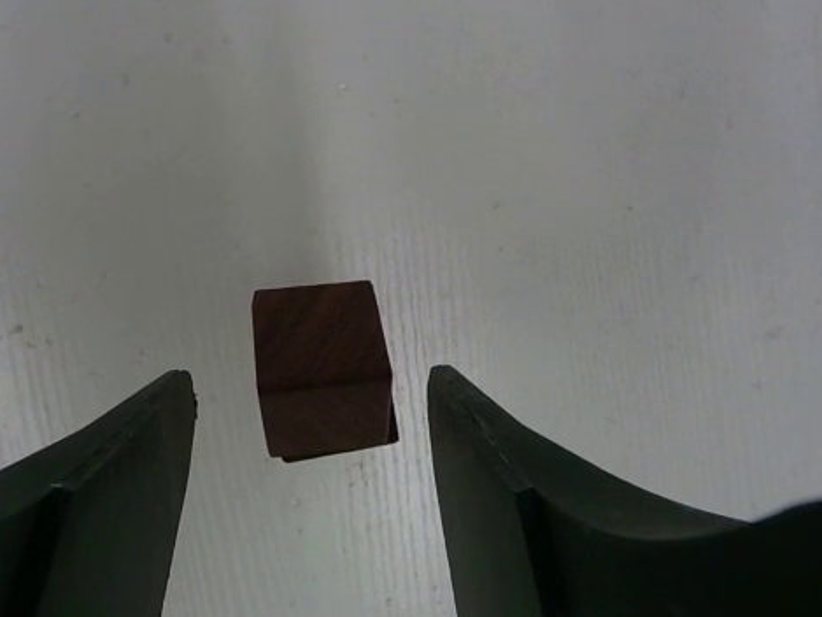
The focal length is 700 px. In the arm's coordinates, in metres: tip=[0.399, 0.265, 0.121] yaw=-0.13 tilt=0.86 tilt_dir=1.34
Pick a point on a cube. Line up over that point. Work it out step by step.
Cube: at (323, 367)
Where the gripper would land: (309, 383)
Gap right in the picture ≈ 0.004 m
Gap up in the picture ≈ 0.003 m
Picture right, in the arm's axes = (cos(yaw), sin(yaw)) = (cos(-0.13), sin(-0.13)) = (0.992, -0.130)
Picture up, in the arm's axes = (-sin(yaw), cos(yaw)) = (0.130, 0.992)
Move = gap right × picture right + gap up × picture up = 0.004 × (0.992, -0.130) + 0.003 × (0.130, 0.992) = (0.004, 0.002) m
Goal = tip + move = (0.399, 0.265) + (0.004, 0.002) = (0.403, 0.267) m
Distance to move = √(0.004² + 0.002²) = 0.004 m
Lined up already (within 0.02 m)? 0.004 < 0.02, so yes
